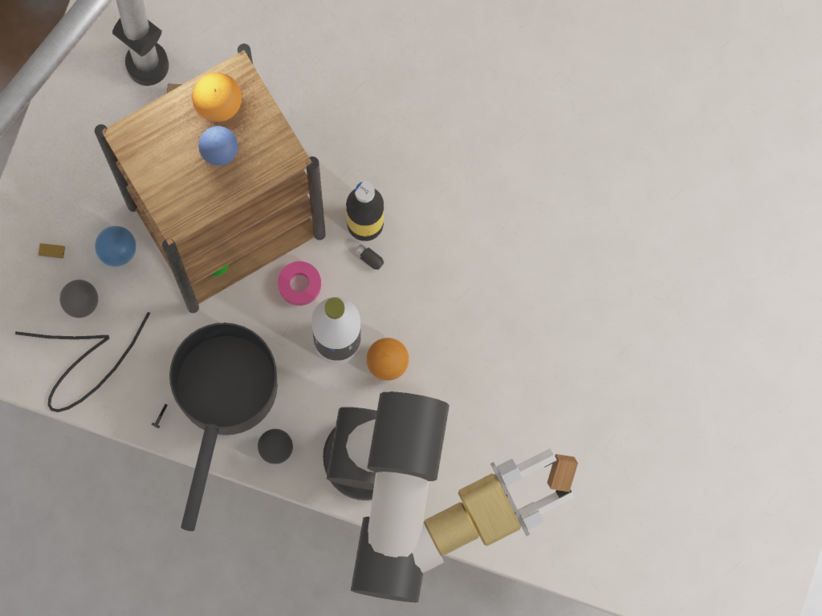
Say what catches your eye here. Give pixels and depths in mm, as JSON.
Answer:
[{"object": "ball", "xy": [79, 298], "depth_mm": 3925}]

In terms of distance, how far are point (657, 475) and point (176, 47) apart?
1.06m

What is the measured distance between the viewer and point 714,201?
4.03 metres

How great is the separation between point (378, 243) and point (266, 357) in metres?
0.26

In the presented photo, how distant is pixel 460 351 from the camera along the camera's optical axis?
3.98 m

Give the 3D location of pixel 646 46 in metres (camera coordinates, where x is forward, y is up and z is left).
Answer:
(4.080, 0.436, -0.392)

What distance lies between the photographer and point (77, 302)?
12.877 feet

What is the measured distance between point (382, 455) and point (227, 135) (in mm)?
514

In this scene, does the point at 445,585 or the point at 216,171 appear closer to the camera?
the point at 216,171

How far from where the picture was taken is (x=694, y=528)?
3.93 m

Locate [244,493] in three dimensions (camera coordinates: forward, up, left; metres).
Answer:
(4.875, -0.370, 0.331)

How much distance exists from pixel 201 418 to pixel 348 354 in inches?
10.37

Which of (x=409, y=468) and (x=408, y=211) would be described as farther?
(x=408, y=211)

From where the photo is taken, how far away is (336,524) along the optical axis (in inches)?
191.58

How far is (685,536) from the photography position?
392.9 centimetres

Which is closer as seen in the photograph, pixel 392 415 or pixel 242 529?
pixel 392 415

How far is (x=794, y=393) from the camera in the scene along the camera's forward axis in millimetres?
3975

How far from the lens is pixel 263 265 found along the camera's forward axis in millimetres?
3995
